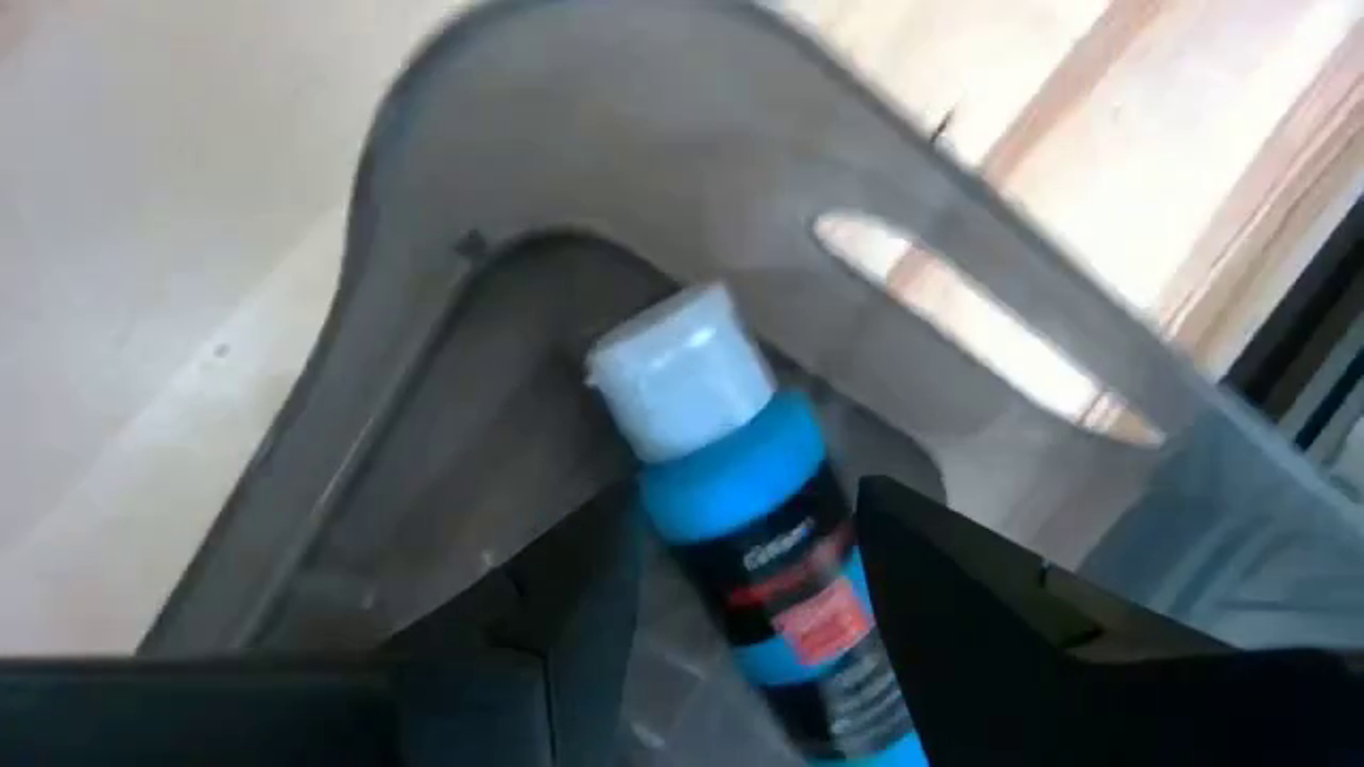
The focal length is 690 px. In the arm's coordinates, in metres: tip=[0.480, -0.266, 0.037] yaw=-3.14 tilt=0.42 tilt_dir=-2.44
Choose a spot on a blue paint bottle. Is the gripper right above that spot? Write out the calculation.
Blue paint bottle: pixel (734, 531)
Going straight down, the gripper lands at: (763, 501)
Gap right in the image ≈ -0.005 m
Gap up in the image ≈ -0.005 m
Image right, in the arm's axes = (cos(yaw), sin(yaw)) = (cos(-3.14), sin(-3.14)) = (-1.000, -0.002)
Image up, in the arm's axes = (-sin(yaw), cos(yaw)) = (0.002, -1.000)
Move = gap right × image right + gap up × image up = -0.005 × (-1.000, -0.002) + (-0.005) × (0.002, -1.000) = (0.005, 0.005) m
New position = tip + move = (0.480, -0.266) + (0.005, 0.005) = (0.485, -0.261) m
Distance to move = √(0.005² + 0.005²) = 0.007 m
Lined up (within 0.02 m)? 0.007 < 0.02, so yes
